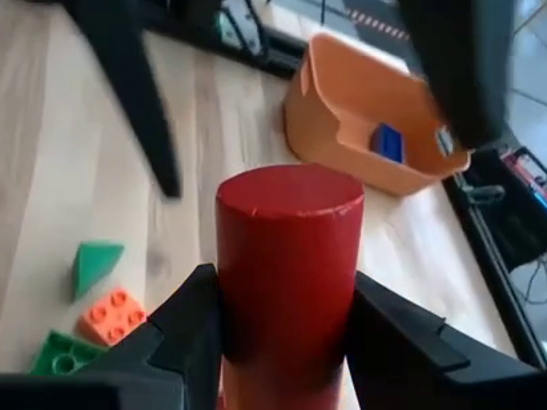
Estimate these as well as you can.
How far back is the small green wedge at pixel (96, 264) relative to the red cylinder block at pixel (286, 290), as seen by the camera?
roughly 18 cm

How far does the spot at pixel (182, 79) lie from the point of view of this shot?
roughly 45 cm

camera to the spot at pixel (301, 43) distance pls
roughly 57 cm

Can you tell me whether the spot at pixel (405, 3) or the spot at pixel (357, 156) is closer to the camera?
the spot at pixel (405, 3)

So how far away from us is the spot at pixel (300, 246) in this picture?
roughly 8 cm

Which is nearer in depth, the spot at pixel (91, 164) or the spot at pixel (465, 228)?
the spot at pixel (91, 164)

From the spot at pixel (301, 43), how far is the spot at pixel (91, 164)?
roughly 34 cm

